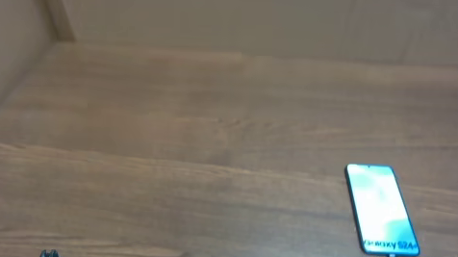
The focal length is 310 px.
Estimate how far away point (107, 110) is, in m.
0.64
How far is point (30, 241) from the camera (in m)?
0.45
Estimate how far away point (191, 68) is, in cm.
72.8
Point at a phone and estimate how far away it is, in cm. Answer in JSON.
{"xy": [387, 234], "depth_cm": 43.8}
